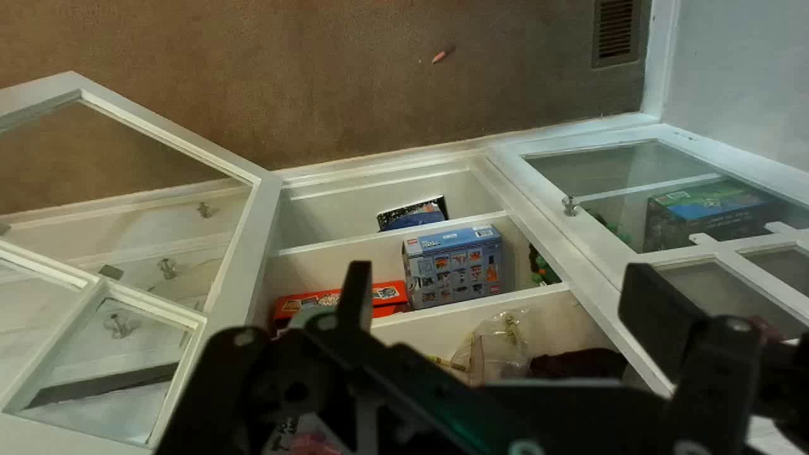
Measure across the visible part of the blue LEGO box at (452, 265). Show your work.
True span ~ 19.8 cm
Endpoints: (406, 275), (502, 256)
Span in the image = sqrt((502 - 406)**2 + (275 - 256)**2) = 98 px
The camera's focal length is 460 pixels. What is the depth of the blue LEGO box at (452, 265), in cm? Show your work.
Depth = focal length * true span / span in the image = 460 * 19.8 / 98 = 92.9 cm
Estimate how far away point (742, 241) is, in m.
0.708
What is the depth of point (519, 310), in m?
0.721
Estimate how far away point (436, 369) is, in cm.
9.1
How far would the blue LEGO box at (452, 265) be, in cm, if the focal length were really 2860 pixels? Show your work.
Depth = focal length * true span / span in the image = 2860 * 19.8 / 98 = 577.8 cm
